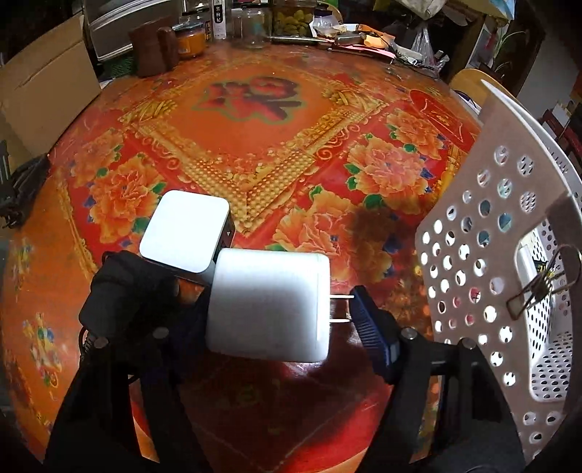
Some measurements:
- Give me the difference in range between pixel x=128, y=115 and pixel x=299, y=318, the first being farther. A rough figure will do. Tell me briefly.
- 127 millimeters, approximately.
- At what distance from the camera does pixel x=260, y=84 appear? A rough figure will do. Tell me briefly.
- I'd say 253 millimeters.
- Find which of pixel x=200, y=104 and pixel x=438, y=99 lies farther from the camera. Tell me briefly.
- Pixel x=438, y=99 lies farther out.
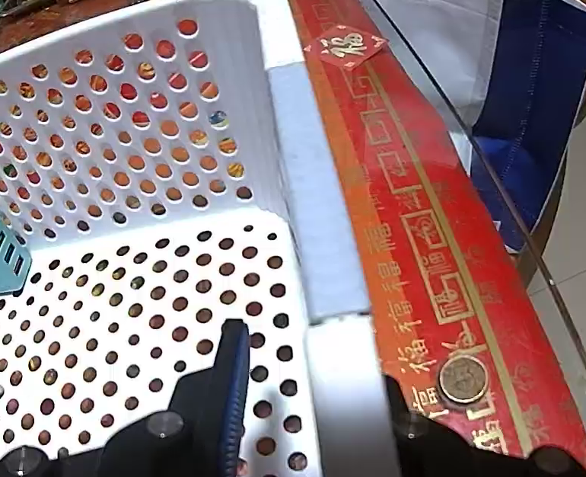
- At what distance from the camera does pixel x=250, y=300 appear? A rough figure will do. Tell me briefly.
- I'd say 213 millimeters.
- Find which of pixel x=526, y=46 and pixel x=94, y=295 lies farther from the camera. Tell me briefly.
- Pixel x=526, y=46 lies farther out.
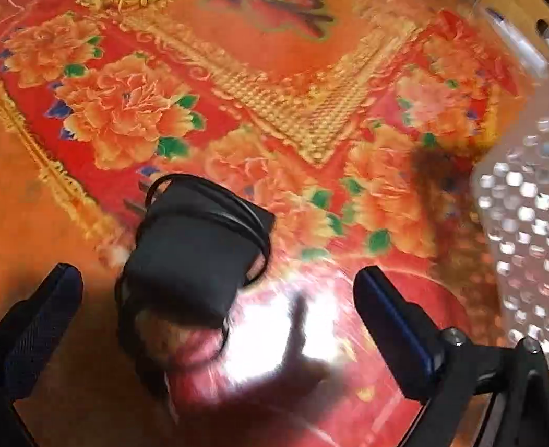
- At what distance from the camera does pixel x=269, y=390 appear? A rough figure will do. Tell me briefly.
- I'd say 139 millimeters.
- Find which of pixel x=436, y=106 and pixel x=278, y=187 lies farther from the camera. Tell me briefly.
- Pixel x=436, y=106 lies farther out.
